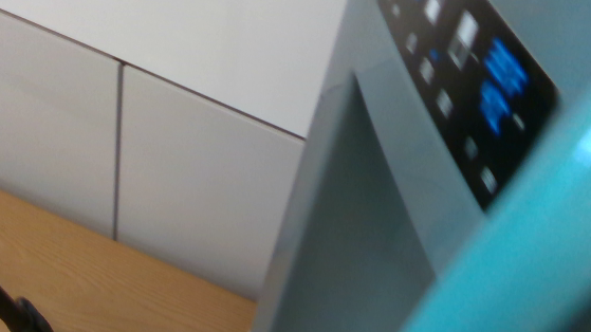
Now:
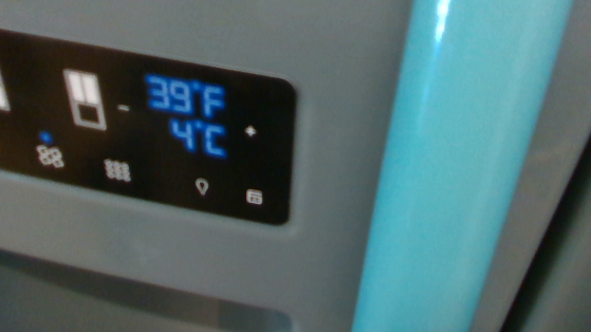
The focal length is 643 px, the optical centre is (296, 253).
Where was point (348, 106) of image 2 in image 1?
out of view
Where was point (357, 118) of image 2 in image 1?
out of view
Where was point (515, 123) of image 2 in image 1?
out of view
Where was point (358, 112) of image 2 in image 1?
out of view
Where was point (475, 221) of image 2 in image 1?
out of view
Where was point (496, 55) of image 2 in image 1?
out of view
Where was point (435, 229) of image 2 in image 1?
out of view
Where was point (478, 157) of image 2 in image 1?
out of view
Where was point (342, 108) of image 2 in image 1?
out of view
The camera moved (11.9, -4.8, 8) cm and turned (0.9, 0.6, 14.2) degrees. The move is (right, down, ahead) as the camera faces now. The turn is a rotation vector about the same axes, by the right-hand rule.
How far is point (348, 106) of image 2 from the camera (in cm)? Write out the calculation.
In image 1: out of view, so can't triangulate
Depth ≈ 13.3 cm
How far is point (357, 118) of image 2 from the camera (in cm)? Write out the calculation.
In image 1: out of view, so can't triangulate
Depth ≈ 13.3 cm
